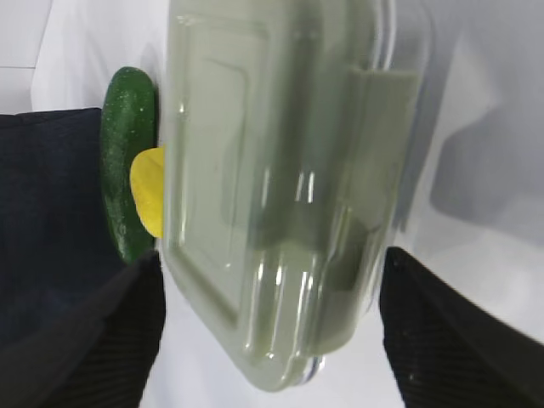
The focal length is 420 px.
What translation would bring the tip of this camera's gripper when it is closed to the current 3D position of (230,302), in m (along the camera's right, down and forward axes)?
(-0.014, 0.014, 0.025)

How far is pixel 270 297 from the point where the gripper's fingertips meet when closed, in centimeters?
0.9

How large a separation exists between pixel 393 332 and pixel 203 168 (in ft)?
0.27

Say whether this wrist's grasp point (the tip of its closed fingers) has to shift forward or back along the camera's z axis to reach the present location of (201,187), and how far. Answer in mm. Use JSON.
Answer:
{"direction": "forward", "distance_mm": 32}

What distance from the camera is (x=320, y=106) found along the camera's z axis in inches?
3.97

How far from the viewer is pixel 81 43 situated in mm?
494

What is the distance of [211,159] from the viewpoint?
14.3 centimetres

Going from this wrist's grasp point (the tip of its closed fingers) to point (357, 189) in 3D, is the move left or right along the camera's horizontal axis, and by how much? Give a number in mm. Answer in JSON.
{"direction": "right", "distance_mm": 23}

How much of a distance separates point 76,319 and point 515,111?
122 millimetres

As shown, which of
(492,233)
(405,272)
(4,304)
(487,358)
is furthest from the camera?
(4,304)

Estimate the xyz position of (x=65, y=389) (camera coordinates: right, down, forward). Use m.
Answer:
(-0.031, 0.030, 0.063)

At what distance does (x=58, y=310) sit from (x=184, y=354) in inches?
4.69

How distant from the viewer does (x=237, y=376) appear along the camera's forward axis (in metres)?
0.28

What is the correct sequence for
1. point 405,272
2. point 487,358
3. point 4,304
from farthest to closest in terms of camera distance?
point 4,304 → point 405,272 → point 487,358

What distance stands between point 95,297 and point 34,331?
1.085 ft

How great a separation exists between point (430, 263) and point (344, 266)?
0.153 ft

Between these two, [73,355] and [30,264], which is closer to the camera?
[73,355]

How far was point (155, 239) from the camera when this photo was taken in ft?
1.22

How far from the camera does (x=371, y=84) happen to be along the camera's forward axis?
98 mm

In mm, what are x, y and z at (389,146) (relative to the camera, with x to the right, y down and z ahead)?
(31, -11, 111)

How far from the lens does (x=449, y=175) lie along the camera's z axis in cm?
13.8

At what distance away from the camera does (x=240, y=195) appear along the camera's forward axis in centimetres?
13.0

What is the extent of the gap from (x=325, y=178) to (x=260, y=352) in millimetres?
66

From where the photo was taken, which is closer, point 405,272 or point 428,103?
point 405,272

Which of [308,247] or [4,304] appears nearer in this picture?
[308,247]

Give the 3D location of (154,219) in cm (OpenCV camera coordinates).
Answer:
(-7.4, 1.9, 25.9)

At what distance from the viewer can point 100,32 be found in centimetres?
42.7
